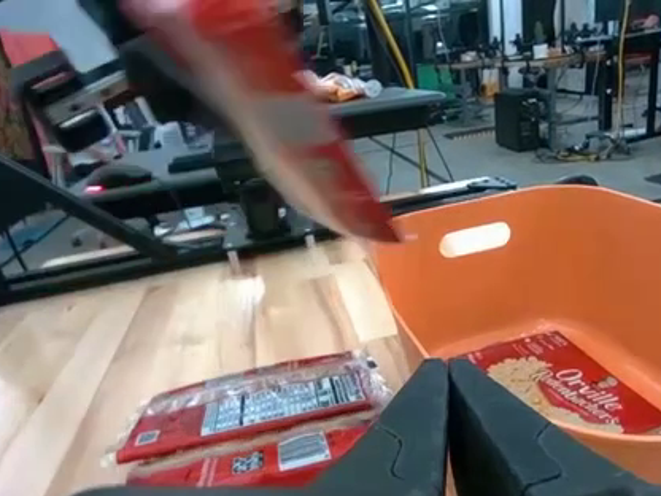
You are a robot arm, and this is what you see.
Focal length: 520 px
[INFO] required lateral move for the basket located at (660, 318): Right
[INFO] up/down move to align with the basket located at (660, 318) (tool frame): 0.083 metres down
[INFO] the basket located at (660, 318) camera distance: 0.341 metres
